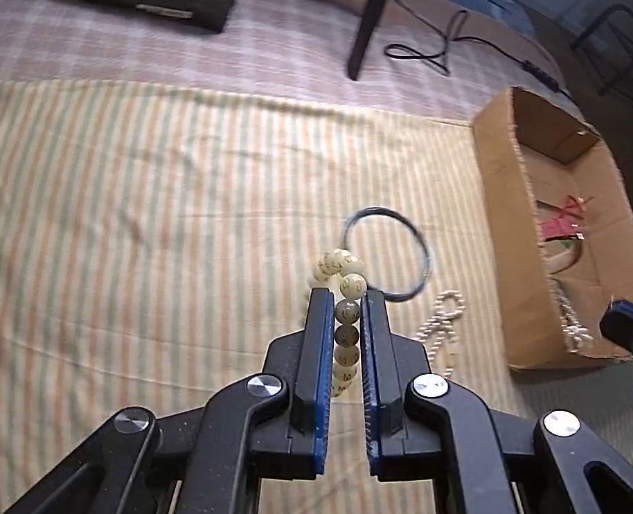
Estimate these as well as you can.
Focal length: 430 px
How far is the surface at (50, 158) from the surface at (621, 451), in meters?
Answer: 0.538
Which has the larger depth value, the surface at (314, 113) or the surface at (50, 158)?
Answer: surface at (314, 113)
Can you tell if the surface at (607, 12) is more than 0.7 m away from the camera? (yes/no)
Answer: yes
